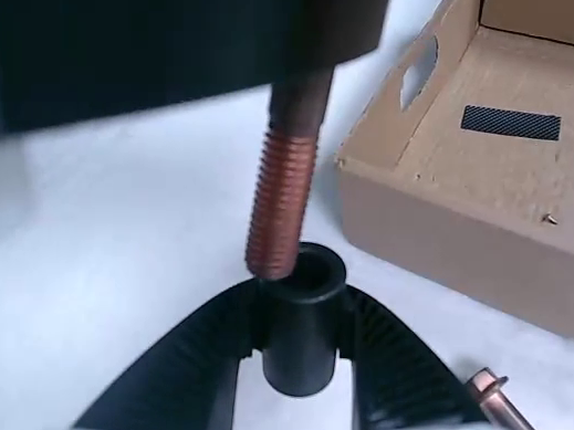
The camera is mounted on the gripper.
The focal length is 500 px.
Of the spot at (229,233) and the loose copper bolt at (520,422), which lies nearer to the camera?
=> the loose copper bolt at (520,422)
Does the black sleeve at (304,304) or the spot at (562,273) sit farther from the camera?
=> the spot at (562,273)
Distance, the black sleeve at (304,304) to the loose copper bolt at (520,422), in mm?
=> 125 millimeters
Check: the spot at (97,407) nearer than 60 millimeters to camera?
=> no
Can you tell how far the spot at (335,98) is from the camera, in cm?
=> 31 centimeters
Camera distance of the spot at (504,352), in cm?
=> 21 centimeters
